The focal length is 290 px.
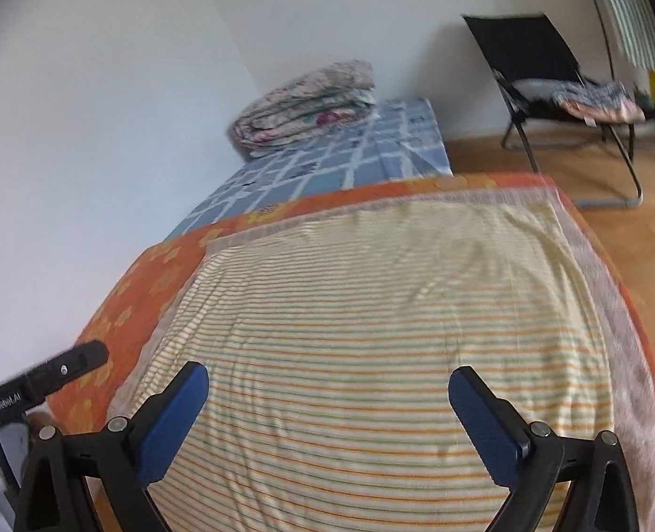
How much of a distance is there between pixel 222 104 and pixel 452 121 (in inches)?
52.26

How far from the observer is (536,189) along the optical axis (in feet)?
1.196

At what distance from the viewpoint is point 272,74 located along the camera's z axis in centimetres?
155.2

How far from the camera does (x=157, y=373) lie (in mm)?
335

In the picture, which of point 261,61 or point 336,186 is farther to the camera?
point 261,61

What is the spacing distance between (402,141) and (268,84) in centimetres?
128.0

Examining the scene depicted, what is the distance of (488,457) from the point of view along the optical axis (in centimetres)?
6.4

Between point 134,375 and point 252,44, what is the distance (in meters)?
1.942

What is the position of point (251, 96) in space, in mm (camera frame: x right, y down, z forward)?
(-477, -1081, 1570)

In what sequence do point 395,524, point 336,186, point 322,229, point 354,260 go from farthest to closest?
point 336,186
point 322,229
point 354,260
point 395,524

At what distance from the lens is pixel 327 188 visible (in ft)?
2.321

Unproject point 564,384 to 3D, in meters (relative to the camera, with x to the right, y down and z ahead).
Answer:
(0.194, 0.094, 0.163)

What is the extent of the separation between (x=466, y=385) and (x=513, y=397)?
0.480 feet

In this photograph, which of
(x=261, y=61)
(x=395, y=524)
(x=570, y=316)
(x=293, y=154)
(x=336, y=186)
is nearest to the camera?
(x=395, y=524)

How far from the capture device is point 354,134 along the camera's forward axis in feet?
3.598

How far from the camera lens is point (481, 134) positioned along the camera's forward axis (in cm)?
147.1

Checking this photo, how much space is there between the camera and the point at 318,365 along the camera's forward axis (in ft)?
0.894

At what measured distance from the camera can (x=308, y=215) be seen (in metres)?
0.514

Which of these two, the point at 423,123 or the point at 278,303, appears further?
the point at 423,123

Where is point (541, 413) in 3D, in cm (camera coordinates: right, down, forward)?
(16.5, 11.0, 15.6)

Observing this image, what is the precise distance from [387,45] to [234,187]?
3.976 ft

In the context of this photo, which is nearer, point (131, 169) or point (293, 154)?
point (131, 169)

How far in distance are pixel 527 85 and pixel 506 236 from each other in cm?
86.5
